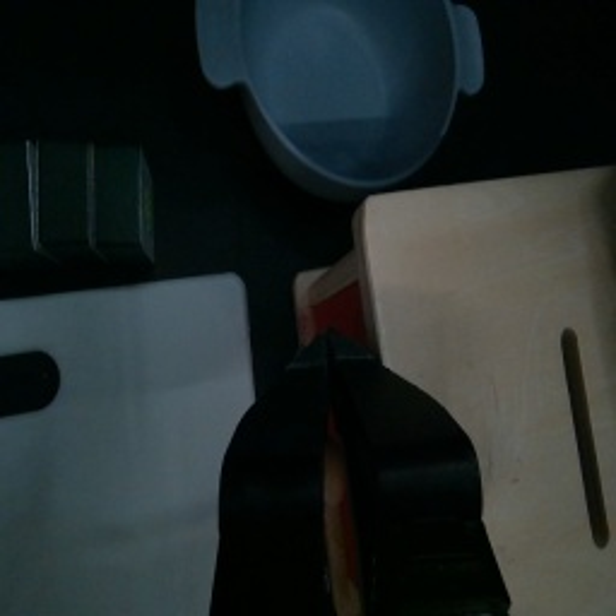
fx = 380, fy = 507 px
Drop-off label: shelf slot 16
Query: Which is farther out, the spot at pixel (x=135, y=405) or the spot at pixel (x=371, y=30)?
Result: the spot at pixel (x=371, y=30)
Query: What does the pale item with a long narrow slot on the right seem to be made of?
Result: It seems to be made of light-coloured wood.
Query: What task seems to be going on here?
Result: It looks like something is being picked up or reached for among items on a dark surface.
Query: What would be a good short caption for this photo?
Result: Gripper above a dim tabletop
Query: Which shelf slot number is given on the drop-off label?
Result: Slot 16
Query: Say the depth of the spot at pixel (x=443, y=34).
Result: about 23.4 cm
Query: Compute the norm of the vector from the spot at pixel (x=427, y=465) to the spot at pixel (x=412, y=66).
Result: about 23.5 cm
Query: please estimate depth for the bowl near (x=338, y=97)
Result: about 25.4 cm
